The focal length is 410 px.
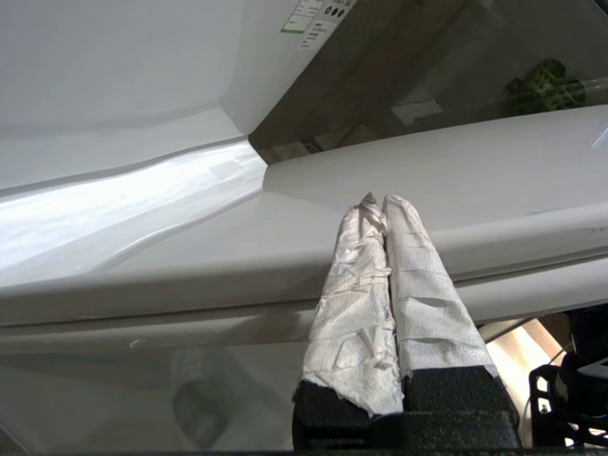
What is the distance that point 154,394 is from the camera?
0.336 metres

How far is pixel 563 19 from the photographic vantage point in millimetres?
1361

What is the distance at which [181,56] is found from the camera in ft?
1.104

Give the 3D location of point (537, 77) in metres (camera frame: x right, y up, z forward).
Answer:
(0.850, 0.549, 1.441)

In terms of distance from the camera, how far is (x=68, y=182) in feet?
1.265

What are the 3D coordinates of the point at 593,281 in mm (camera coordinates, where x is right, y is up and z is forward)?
(104, -19, 140)

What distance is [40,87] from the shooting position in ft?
0.898

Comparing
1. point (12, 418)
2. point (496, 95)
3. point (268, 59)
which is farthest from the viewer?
point (496, 95)

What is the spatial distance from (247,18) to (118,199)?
0.207 meters

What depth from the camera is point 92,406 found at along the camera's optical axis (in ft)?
1.006

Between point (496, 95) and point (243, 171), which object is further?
point (496, 95)

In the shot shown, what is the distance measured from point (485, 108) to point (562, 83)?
276mm

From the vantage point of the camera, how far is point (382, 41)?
1161 mm

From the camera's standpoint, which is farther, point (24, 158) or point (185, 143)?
point (185, 143)

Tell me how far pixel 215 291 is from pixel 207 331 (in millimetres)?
17

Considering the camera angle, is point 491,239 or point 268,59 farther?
point 268,59

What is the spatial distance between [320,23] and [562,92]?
1367 mm

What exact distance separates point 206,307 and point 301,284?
0.044 meters

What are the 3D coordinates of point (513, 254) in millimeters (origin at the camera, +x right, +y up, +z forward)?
(77, -10, 146)

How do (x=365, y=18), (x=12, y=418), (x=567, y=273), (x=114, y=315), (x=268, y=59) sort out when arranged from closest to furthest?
(x=567, y=273)
(x=114, y=315)
(x=12, y=418)
(x=268, y=59)
(x=365, y=18)

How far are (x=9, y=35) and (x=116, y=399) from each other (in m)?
0.245

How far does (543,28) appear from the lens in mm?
1391

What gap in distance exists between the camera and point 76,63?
276 mm
